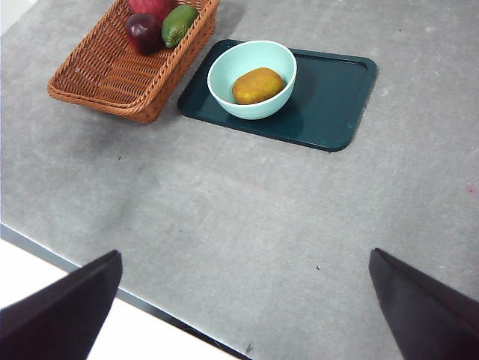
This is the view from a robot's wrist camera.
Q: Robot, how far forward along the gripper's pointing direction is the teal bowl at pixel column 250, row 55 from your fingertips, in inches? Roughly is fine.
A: Looks like 16 in.
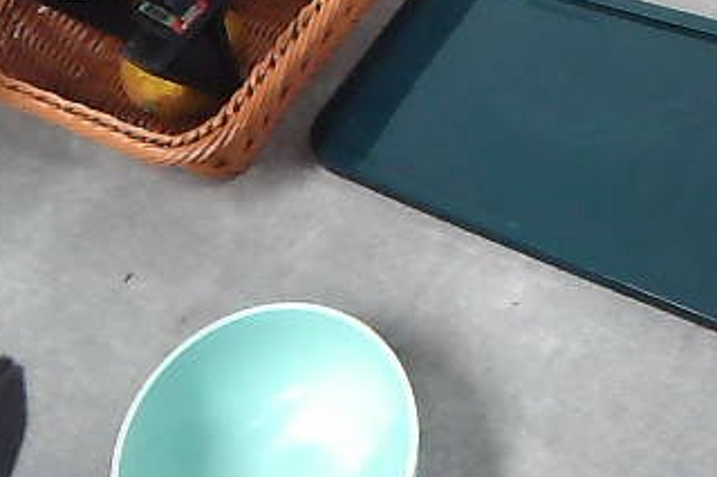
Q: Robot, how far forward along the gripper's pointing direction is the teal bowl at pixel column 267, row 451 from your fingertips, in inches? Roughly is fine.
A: Looks like 10 in.
